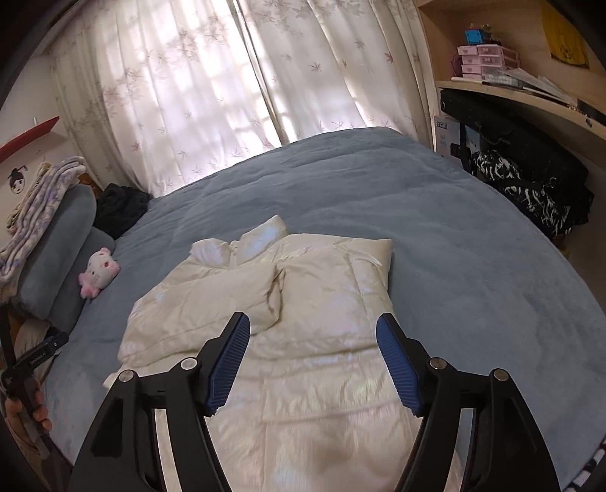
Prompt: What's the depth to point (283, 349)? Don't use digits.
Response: Thirty-four centimetres.

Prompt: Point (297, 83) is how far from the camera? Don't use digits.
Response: One hundred thirty centimetres.

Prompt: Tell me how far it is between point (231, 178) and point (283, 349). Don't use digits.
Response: Ninety-seven centimetres.

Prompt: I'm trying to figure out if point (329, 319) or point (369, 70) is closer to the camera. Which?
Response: Point (329, 319).

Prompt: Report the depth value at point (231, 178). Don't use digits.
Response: One hundred nine centimetres.

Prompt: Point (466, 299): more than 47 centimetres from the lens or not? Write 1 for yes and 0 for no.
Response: 0

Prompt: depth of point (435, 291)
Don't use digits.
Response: Thirty-eight centimetres.

